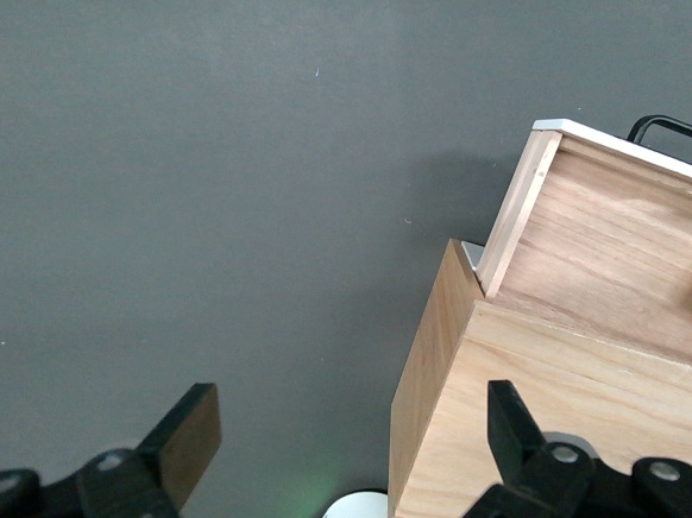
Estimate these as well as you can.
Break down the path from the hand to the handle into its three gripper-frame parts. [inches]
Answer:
right by 10.1 inches; up by 5.5 inches; forward by 9.5 inches
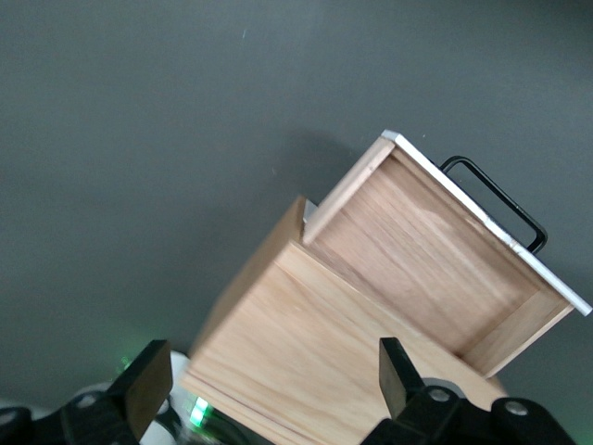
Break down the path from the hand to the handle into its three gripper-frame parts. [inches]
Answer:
right by 12.0 inches; up by 0.4 inches; forward by 11.2 inches
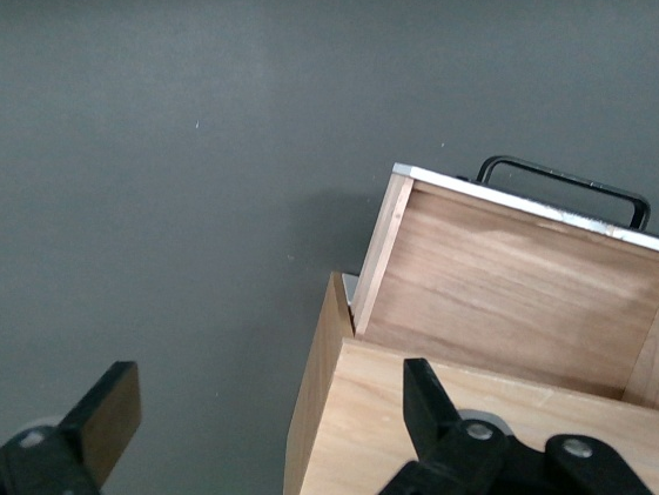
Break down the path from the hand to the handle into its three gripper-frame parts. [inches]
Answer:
right by 13.2 inches; up by 1.7 inches; forward by 10.7 inches
